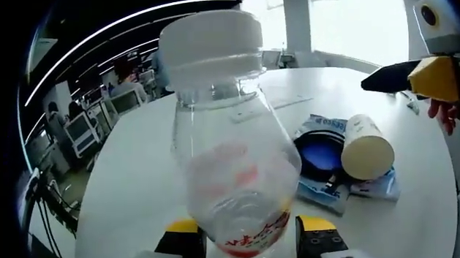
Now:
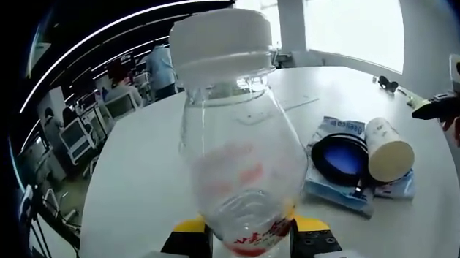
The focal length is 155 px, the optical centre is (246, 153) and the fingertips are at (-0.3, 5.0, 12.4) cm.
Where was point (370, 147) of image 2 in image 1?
[345, 143]
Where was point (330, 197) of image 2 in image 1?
[299, 191]
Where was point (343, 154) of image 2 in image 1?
[323, 151]
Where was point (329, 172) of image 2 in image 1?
[305, 169]
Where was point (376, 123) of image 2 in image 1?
[355, 120]
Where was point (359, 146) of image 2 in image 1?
[340, 143]
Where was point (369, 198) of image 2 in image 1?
[343, 195]
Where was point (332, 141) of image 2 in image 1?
[313, 138]
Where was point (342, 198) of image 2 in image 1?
[310, 192]
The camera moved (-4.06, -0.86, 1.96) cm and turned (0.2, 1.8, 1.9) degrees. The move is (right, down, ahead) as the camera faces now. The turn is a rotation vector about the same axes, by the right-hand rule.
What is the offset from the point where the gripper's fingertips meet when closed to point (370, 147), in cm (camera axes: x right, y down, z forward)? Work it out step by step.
In image 1: (345, 143)
Lens distortion: too large to triangulate
Estimated depth: about 15.2 cm
Right of the camera: about 16.0 cm
Down from the camera: about -0.7 cm
Offset = (right, down, depth) - fingertips = (16.0, -0.7, 15.2) - (-0.3, 5.0, 12.4) = (16.3, -5.7, 2.8) cm
Would closing now pinch that exact spot? no
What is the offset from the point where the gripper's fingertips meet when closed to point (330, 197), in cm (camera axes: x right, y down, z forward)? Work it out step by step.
In image 1: (299, 191)
Lens distortion: too large to triangulate
Estimated depth: about 16.1 cm
Right of the camera: about 10.1 cm
Down from the camera: about 5.3 cm
Offset = (right, down, depth) - fingertips = (10.1, 5.3, 16.1) - (-0.3, 5.0, 12.4) = (10.4, 0.3, 3.7) cm
Would closing now pinch that exact spot? no
